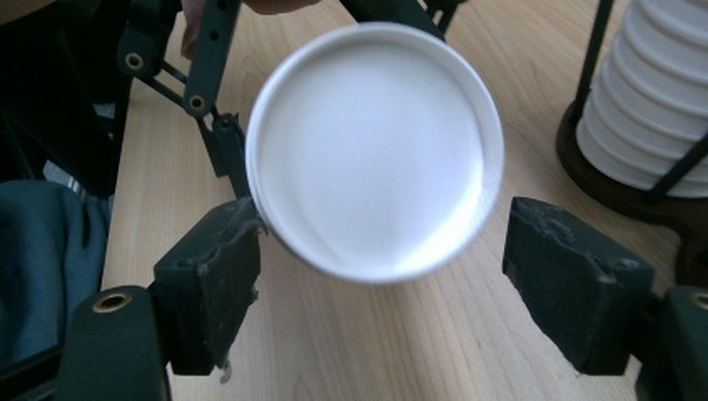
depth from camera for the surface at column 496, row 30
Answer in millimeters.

310 millimeters

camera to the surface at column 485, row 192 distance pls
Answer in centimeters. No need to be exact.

11 centimeters

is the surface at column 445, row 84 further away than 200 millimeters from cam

No

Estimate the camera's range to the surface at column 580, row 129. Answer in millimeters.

213 millimeters

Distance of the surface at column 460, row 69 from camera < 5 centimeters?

No

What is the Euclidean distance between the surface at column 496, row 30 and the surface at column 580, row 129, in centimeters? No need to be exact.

14 centimeters

